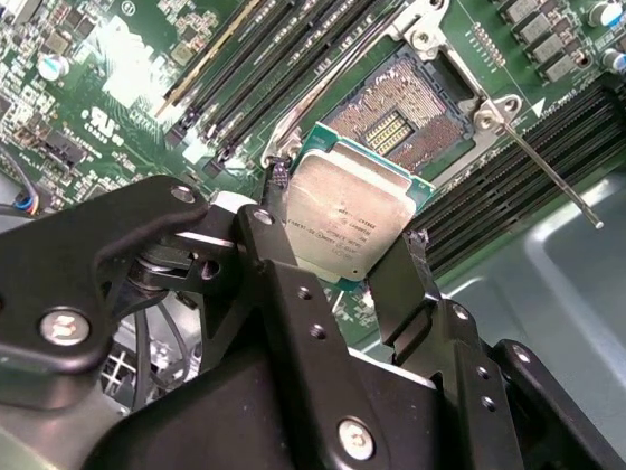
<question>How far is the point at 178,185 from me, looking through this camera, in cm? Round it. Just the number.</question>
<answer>11</answer>
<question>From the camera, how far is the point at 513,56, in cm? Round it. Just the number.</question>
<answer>18</answer>
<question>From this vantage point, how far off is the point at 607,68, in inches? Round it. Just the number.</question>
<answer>7</answer>
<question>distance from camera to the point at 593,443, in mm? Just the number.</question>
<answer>91</answer>
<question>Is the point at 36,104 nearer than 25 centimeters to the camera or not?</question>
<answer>Yes.</answer>
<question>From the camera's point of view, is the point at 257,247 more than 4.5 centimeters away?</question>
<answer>Yes.</answer>
